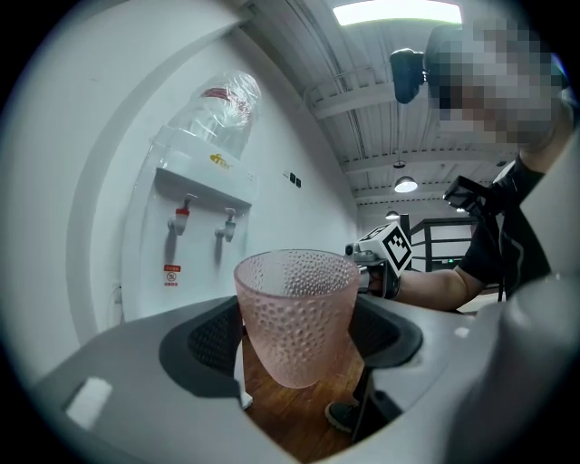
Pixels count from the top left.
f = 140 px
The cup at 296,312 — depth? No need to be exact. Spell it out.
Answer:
five centimetres
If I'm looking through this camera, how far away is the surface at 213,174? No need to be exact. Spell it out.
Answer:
twenty-seven centimetres
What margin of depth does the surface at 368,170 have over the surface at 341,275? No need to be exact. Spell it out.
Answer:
three hundred thirty-nine centimetres
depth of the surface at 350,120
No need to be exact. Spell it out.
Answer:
two hundred ten centimetres
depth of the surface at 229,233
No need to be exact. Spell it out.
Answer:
thirty centimetres
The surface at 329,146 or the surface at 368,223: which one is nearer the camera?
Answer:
the surface at 329,146
